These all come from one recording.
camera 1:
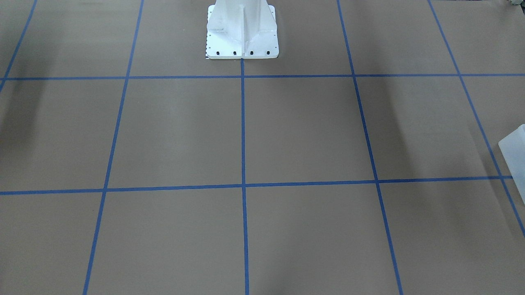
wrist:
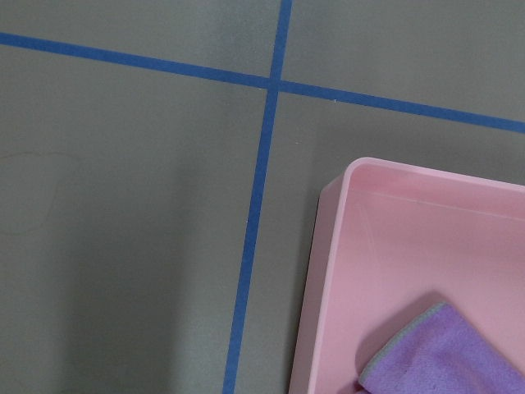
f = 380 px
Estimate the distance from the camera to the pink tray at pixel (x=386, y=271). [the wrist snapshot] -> 33.8 cm
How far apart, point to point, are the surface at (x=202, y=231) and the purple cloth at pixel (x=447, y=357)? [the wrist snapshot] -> 23.6 cm
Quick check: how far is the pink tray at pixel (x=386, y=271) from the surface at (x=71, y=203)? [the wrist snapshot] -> 27.9 cm
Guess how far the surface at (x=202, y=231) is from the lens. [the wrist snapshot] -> 32.8 cm
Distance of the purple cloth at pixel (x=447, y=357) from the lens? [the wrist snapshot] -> 32.4 cm
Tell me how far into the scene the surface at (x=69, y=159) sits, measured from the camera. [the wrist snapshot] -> 32.2 cm
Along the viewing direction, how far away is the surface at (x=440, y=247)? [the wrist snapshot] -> 34.3 cm
